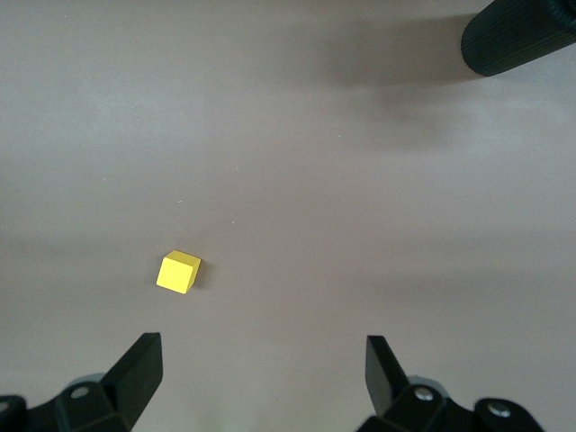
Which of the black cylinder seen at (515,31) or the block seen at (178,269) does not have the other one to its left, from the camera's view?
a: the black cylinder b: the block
b
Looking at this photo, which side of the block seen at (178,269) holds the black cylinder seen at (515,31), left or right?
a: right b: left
a
